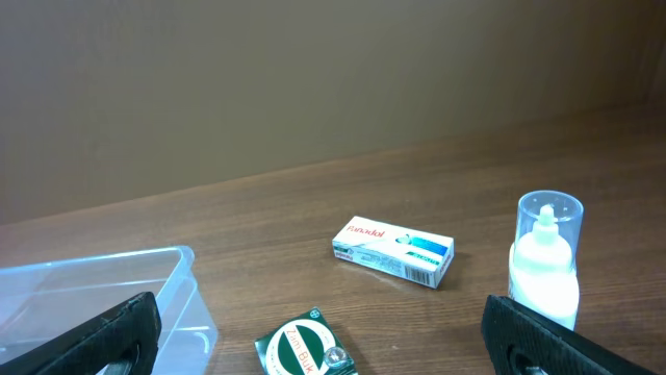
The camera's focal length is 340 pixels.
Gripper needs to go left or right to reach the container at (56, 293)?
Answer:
left
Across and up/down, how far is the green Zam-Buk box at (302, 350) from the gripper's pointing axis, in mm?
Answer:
left: 22 millimetres; down: 153 millimetres
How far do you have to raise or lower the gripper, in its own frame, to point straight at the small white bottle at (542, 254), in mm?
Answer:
down: 37 millimetres
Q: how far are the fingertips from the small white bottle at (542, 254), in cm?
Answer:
14.2 centimetres
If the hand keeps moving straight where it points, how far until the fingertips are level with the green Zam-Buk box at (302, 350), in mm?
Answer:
113 millimetres
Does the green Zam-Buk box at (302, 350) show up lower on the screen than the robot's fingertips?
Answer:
yes
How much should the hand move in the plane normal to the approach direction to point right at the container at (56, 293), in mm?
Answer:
left: 285 millimetres; down: 174 millimetres
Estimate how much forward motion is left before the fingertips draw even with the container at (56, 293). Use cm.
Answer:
19.6 centimetres
